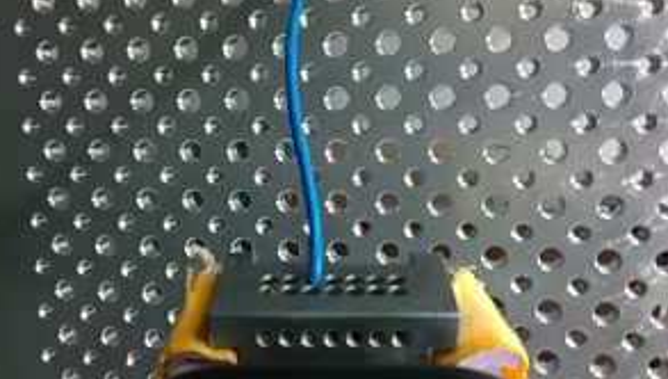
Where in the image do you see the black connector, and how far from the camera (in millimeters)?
(334,318), 108 millimeters

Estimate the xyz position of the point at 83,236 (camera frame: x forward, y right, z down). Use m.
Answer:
(0.290, -0.107, 0.020)

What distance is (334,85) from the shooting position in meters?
0.263

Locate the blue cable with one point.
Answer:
(295, 115)

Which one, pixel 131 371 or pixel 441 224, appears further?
pixel 131 371

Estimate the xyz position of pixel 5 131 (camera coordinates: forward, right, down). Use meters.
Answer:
(0.290, -0.139, -0.025)

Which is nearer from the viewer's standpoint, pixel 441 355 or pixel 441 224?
pixel 441 355

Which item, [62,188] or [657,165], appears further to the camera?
[62,188]

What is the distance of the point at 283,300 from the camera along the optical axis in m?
0.113

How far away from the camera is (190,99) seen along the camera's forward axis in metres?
0.275

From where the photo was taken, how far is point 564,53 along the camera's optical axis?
0.247m

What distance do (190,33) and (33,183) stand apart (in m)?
0.095

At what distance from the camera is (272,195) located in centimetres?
27.3

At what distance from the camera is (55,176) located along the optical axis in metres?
0.289

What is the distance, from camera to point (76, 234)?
291 millimetres

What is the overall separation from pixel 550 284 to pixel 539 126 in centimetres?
5.9

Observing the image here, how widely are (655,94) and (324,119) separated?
0.118m

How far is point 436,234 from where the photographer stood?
0.866 ft

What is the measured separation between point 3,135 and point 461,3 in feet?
0.642
